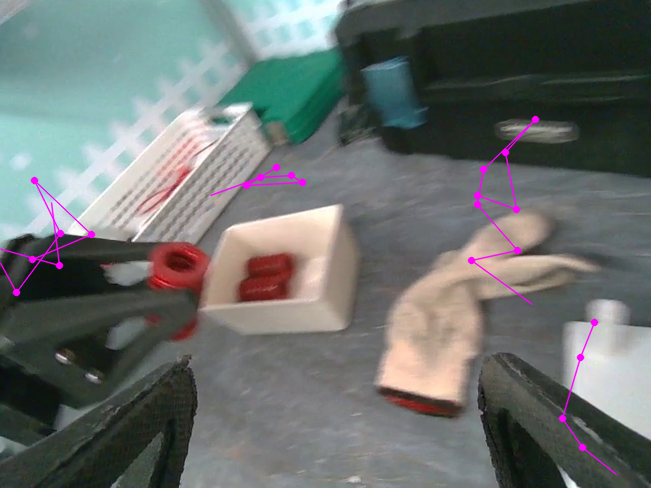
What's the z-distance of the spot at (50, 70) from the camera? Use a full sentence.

Looking through the camera, the spot at (50, 70) is about 23.7 inches away.

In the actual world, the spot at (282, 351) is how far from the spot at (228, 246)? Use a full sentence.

The segment joining the spot at (282, 351) and the spot at (228, 246) has a length of 5.1 inches.

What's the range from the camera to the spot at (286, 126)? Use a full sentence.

In this image, the depth of the spot at (286, 126) is roughly 23.7 inches.

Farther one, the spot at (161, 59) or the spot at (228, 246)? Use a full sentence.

Of the spot at (161, 59) and the spot at (228, 246), the one farther from the camera is the spot at (161, 59).

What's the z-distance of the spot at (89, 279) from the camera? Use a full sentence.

In this image, the depth of the spot at (89, 279) is roughly 8.7 inches.

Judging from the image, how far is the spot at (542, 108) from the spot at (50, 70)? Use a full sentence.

The spot at (542, 108) and the spot at (50, 70) are 26.8 inches apart.

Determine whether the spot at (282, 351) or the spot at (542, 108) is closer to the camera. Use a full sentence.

Of the spot at (282, 351) and the spot at (542, 108), the one in front from the camera's view is the spot at (542, 108).

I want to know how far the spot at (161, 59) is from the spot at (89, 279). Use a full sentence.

Measured in 3D, the distance from the spot at (161, 59) to the spot at (89, 279) is 24.9 inches.

